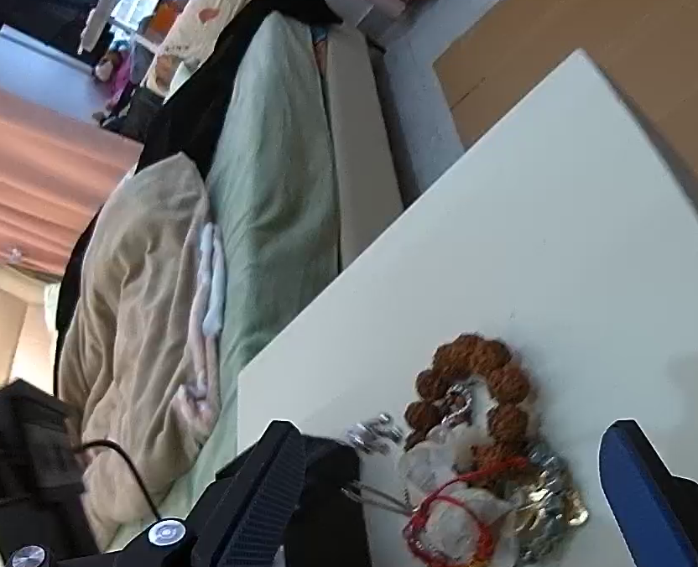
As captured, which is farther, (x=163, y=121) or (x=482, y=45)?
(x=163, y=121)

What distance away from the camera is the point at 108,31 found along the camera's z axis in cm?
209.3

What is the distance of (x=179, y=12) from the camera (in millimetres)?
1811

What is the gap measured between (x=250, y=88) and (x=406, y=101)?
528mm

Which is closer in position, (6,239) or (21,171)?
(21,171)

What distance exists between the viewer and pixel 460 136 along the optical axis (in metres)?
1.111

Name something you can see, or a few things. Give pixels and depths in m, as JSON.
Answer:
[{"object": "box", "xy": [330, 533], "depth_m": 0.280}]

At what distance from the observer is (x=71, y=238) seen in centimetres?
223.9

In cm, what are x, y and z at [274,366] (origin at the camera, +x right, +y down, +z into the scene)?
(-6.9, 7.4, 46.5)

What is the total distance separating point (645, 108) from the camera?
697mm

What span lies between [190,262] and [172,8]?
1.595 metres

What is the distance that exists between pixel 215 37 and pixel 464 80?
96.3 centimetres

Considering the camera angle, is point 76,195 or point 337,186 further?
point 76,195

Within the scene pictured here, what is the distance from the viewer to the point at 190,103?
4.016ft

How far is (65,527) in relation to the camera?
0.159 m

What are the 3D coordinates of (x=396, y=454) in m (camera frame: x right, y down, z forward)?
(0.026, 0.100, 0.292)

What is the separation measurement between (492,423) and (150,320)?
61.4cm

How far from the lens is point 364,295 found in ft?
1.224
